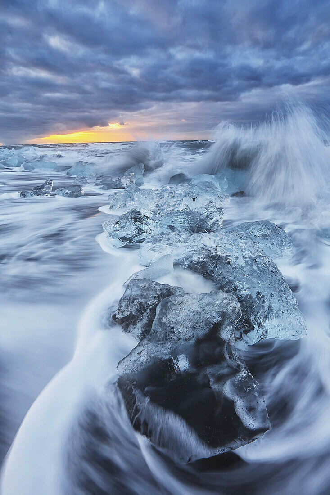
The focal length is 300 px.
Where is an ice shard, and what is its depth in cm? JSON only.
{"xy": [236, 279], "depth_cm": 156.0}
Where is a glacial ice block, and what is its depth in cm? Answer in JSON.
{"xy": [193, 380], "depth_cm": 105.2}
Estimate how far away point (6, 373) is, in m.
1.271
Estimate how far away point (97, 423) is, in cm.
109.2
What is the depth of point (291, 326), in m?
1.375
